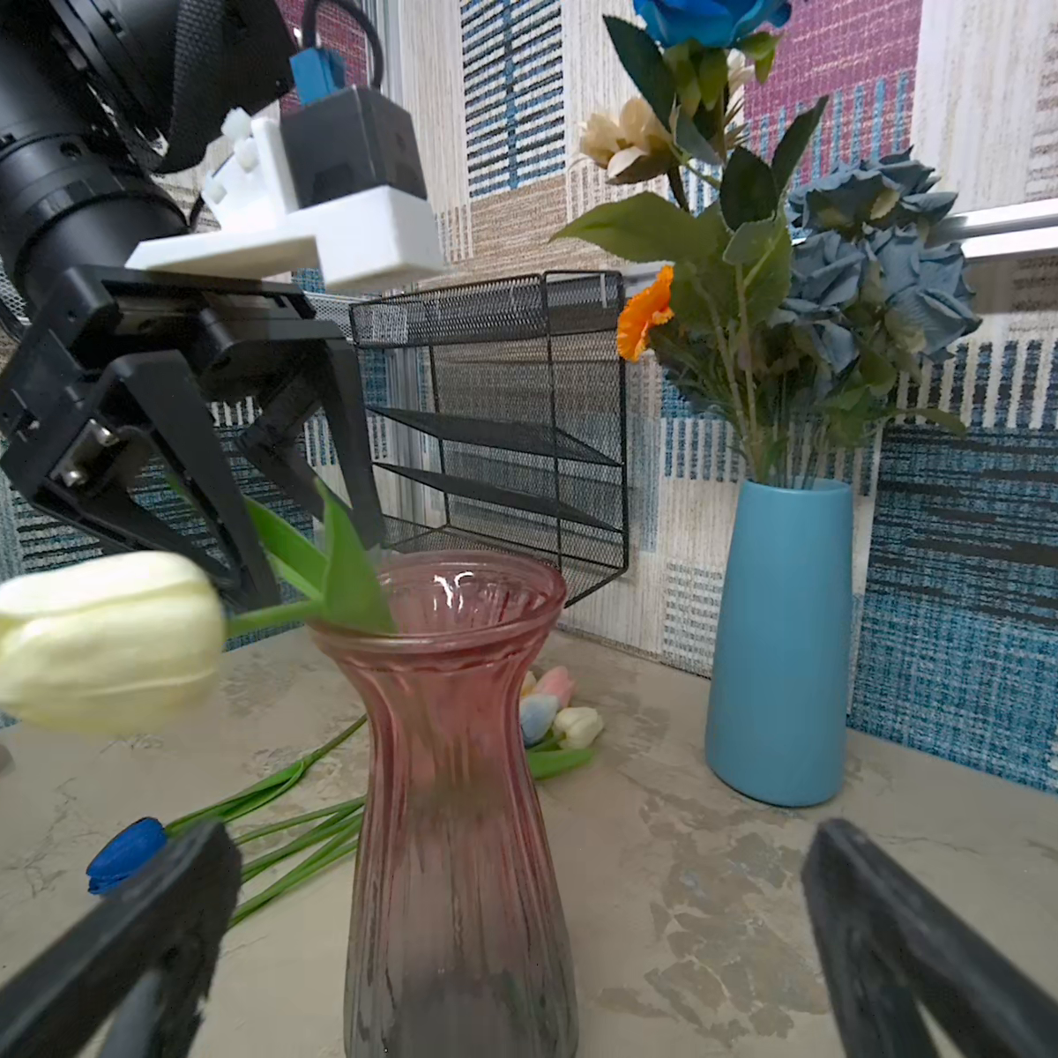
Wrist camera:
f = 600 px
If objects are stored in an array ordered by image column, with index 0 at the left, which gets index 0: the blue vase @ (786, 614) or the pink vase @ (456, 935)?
The pink vase

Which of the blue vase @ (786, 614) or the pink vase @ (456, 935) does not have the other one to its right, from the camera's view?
The blue vase

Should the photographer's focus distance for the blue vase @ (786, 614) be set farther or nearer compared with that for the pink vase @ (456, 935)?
Farther

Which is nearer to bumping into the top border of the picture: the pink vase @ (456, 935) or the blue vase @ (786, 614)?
The blue vase

